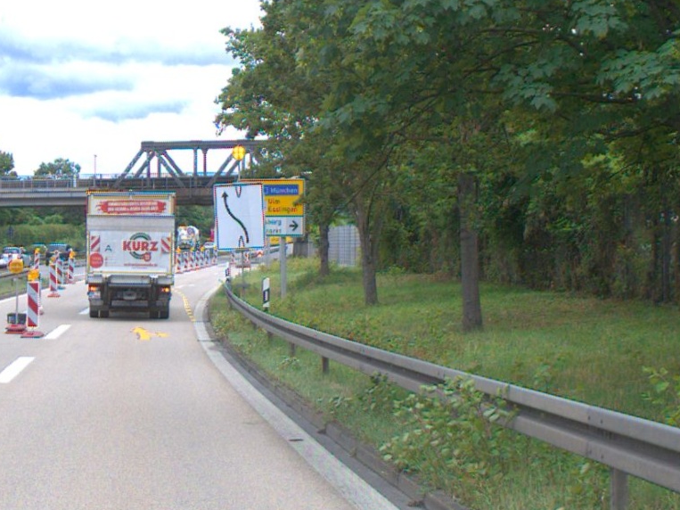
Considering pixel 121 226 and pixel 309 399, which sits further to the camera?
pixel 121 226

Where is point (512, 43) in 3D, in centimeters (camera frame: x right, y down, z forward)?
(191, -227, 1667)

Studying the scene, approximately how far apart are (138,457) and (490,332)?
48.5 feet

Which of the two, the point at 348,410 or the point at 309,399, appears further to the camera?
the point at 309,399

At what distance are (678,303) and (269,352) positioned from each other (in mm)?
9537

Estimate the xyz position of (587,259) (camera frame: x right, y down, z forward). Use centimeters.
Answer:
(582, 12, 3520)

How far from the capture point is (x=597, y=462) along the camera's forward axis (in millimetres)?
8738

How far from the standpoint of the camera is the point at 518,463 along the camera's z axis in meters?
11.2

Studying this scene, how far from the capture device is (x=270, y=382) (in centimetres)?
2161

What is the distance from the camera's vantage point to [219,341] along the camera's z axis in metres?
33.4

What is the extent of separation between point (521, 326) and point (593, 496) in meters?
19.3

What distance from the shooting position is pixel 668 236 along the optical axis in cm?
3078

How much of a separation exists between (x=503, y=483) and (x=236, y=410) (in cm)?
822

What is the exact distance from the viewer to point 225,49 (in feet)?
185

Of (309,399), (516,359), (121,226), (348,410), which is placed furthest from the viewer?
(121,226)

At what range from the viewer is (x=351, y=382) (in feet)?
59.9

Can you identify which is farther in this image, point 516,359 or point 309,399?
point 516,359

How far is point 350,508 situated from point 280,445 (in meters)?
3.94

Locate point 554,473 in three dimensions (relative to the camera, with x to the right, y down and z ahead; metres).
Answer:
(1.45, 1.43, 10.06)

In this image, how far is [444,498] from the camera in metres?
10.2

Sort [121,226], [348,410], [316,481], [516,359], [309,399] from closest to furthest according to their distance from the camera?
1. [316,481]
2. [348,410]
3. [309,399]
4. [516,359]
5. [121,226]

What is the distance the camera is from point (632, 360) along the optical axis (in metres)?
18.6

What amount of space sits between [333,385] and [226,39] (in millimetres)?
39118
